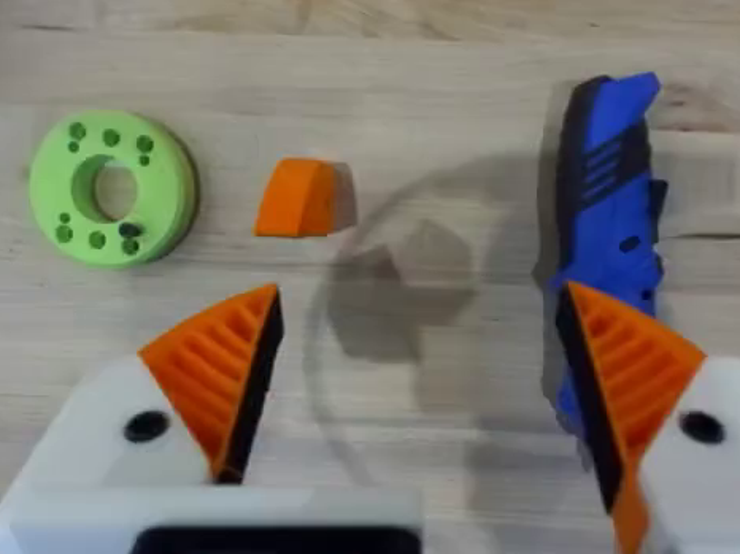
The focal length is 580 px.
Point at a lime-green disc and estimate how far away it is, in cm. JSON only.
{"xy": [97, 138], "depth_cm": 32.0}
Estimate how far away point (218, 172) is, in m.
0.340
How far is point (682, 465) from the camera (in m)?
0.100
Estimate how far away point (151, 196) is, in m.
0.322
